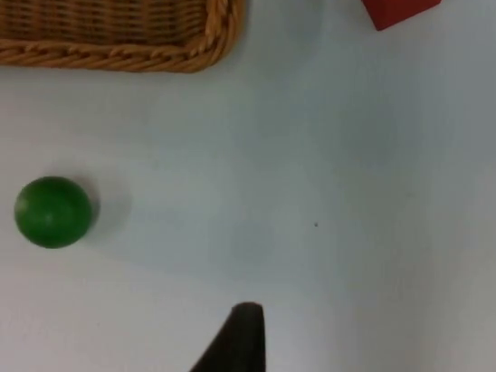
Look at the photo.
From the image, the width of the green ball is estimated at 4.3 cm.
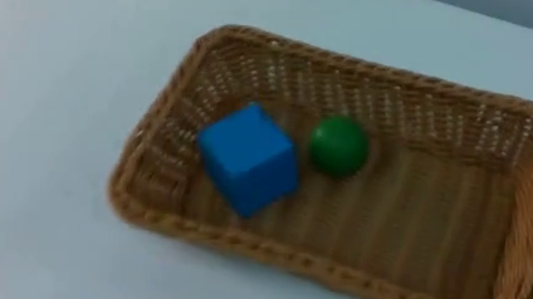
From the image, the width of the ball is estimated at 4.4 cm.
